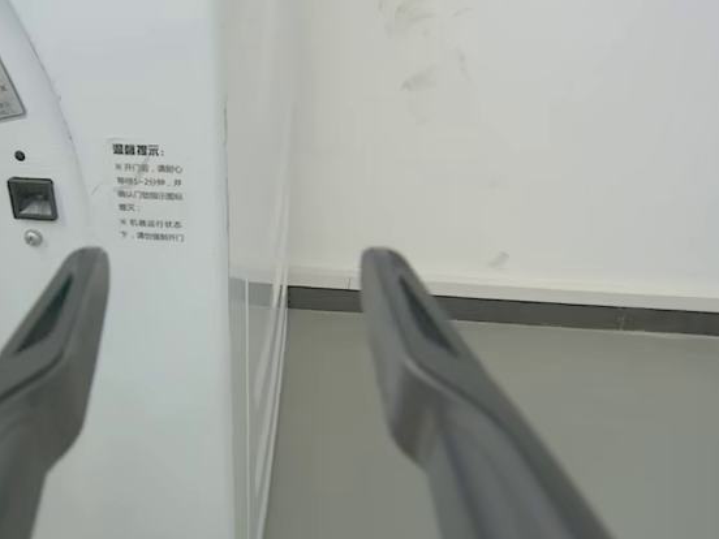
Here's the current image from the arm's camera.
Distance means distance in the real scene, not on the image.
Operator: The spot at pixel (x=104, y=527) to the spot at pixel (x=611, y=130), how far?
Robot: about 78.2 centimetres
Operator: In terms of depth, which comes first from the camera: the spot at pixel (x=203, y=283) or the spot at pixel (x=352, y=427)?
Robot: the spot at pixel (x=203, y=283)
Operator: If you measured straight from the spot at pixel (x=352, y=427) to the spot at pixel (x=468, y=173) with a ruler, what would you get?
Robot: about 38.1 centimetres
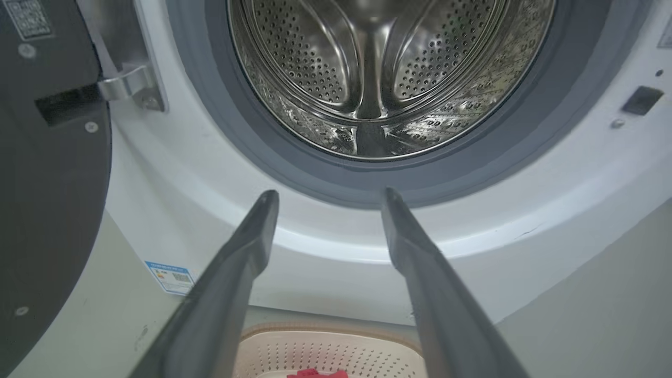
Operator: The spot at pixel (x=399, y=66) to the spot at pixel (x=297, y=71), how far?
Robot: about 22.8 centimetres
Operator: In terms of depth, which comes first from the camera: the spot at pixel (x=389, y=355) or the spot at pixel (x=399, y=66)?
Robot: the spot at pixel (x=389, y=355)
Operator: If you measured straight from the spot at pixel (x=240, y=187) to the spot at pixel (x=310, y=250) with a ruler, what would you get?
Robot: about 12.1 centimetres
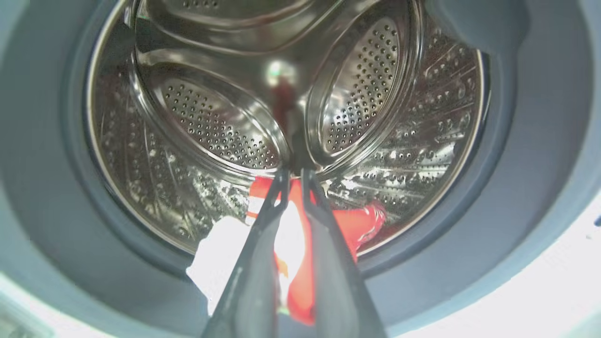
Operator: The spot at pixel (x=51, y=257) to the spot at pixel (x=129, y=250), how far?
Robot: about 7.1 centimetres
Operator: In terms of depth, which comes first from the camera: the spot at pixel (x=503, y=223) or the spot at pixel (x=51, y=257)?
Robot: the spot at pixel (x=51, y=257)
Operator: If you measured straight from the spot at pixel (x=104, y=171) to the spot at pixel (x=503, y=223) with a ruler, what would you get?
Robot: about 30.9 centimetres
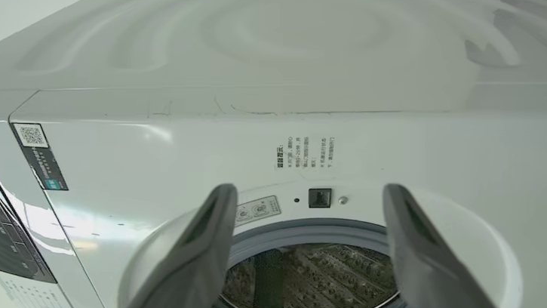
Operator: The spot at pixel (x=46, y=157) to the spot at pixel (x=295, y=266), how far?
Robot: about 64.1 centimetres
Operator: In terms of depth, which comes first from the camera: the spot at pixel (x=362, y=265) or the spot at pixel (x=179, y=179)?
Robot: the spot at pixel (x=179, y=179)
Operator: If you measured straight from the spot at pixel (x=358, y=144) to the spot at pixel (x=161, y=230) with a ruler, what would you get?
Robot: about 20.4 centimetres
